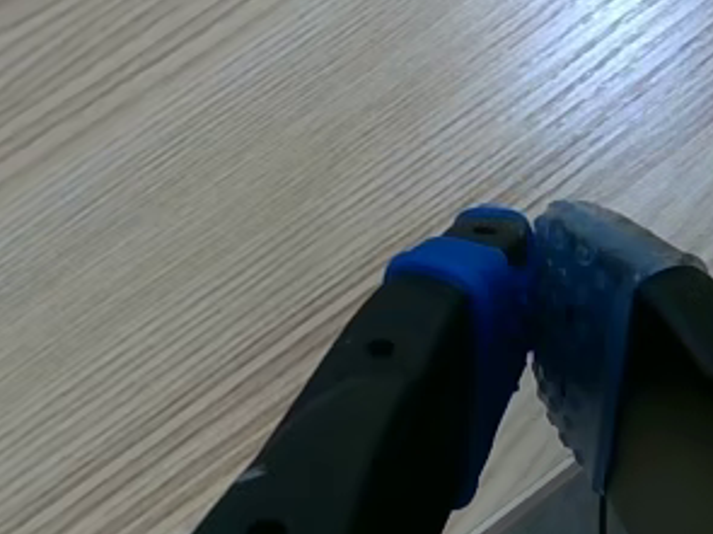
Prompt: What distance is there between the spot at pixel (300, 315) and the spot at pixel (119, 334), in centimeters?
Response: 3.9 cm

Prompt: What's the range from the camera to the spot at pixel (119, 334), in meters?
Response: 0.205 m

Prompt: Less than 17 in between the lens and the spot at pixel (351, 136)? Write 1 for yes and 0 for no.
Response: 1

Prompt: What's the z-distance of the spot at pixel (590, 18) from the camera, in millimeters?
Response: 202 mm

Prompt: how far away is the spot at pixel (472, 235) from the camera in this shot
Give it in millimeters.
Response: 113 mm

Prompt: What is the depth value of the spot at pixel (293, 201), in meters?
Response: 0.205 m

